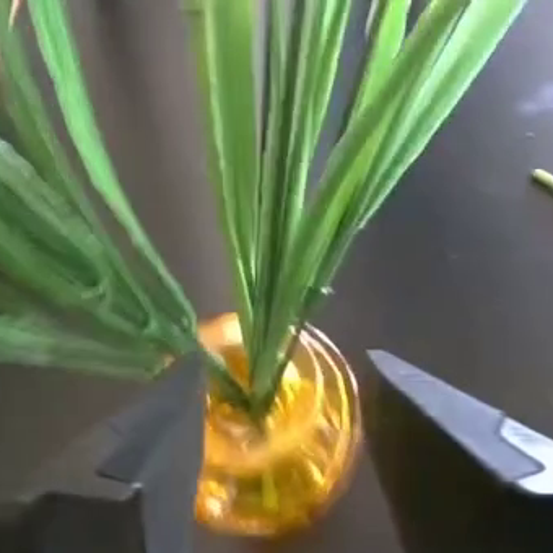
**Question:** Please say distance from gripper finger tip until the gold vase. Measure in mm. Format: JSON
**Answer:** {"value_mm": 52}

